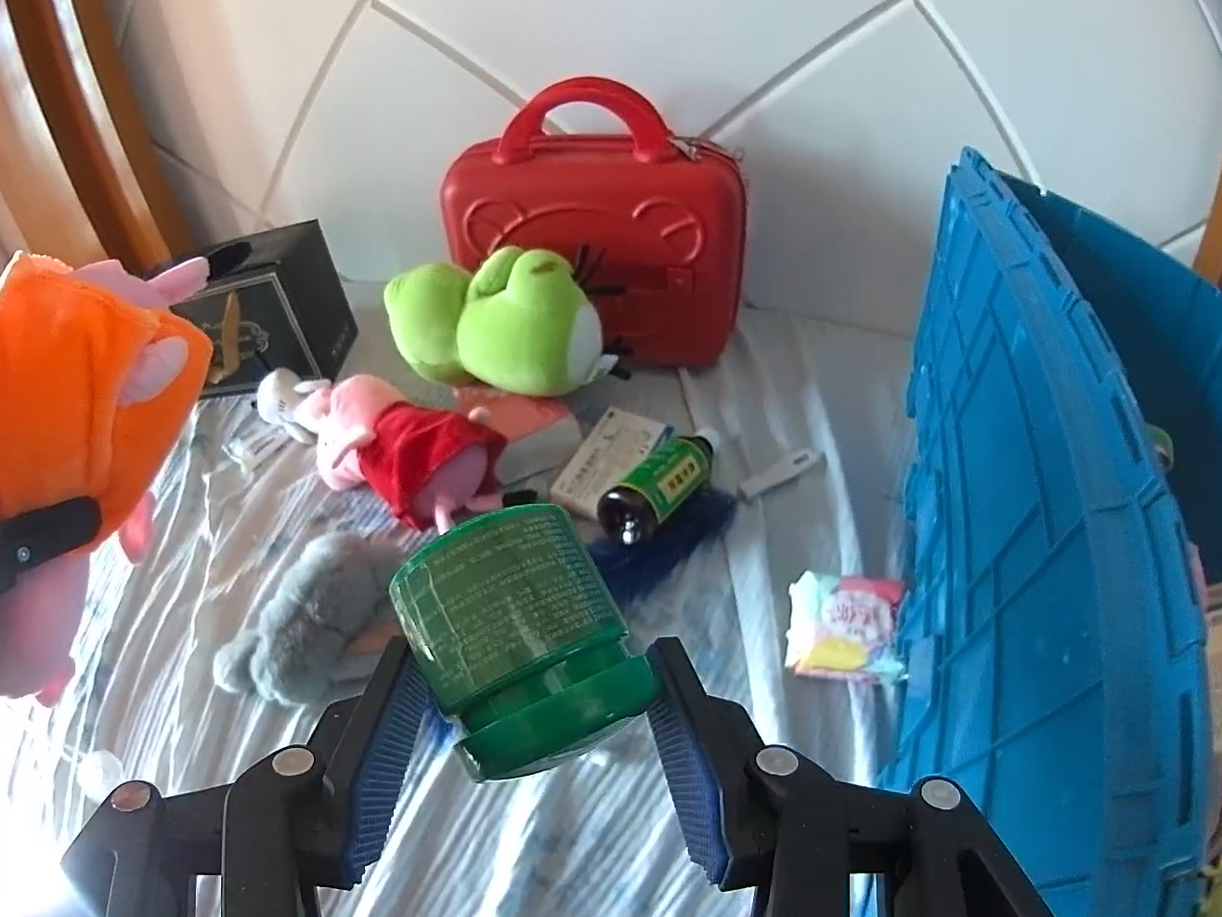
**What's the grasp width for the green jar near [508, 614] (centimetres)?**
~3.6 centimetres

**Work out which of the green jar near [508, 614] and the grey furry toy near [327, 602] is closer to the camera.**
the green jar

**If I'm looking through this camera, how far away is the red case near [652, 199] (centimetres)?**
~44.4 centimetres

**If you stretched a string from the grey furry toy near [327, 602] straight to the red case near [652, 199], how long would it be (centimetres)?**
~42.5 centimetres

